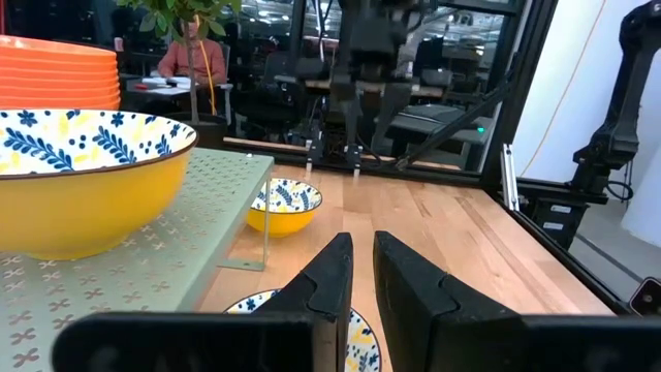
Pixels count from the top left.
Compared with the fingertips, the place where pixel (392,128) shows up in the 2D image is higher.
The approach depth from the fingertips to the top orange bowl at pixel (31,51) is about 15.4 centimeters.
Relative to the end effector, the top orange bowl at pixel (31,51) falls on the left.
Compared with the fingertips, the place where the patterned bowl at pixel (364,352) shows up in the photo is lower.
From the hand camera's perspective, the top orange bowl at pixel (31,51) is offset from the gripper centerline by 6.7 centimeters up.
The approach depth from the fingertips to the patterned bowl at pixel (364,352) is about 9.3 centimeters.
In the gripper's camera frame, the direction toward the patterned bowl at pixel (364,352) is down.
